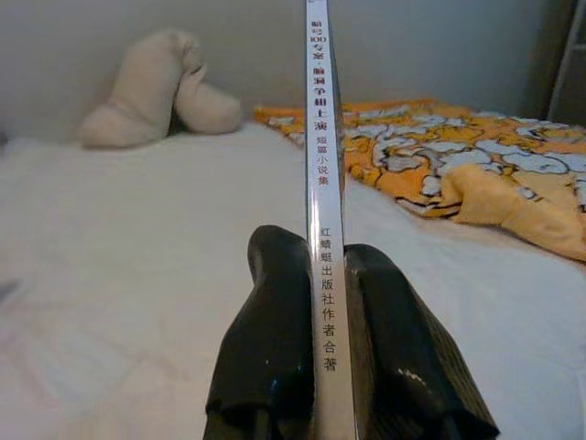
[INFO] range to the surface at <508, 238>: 527 millimeters.
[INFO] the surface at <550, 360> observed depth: 350 millimeters.
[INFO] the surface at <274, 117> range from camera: 1286 millimeters.
